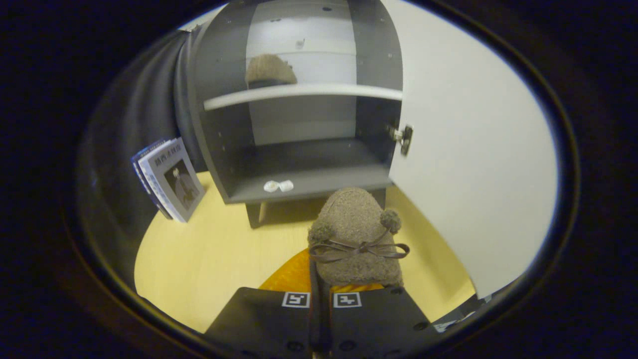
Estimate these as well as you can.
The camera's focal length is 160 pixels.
The photo places the floor at (199,249) at a depth of 11.2 inches.
The spot at pixel (303,212) has a depth from the camera of 16.3 inches.
The distance between the lens and the grey shoe cabinet at (299,124) is 19.0 inches.
The small white packet at (285,185) is at a depth of 11.8 inches.
From the lens, the spot at pixel (241,103) is about 13.1 inches away.
Of the spot at pixel (403,179) and the spot at pixel (366,283), the more remote from the camera is the spot at pixel (403,179).
Straight-line distance, the small white packet at (285,185) to the grey shoe cabinet at (299,124): 11.3 inches.
The estimated depth of the spot at pixel (309,76) from the camera is 15.0 inches.
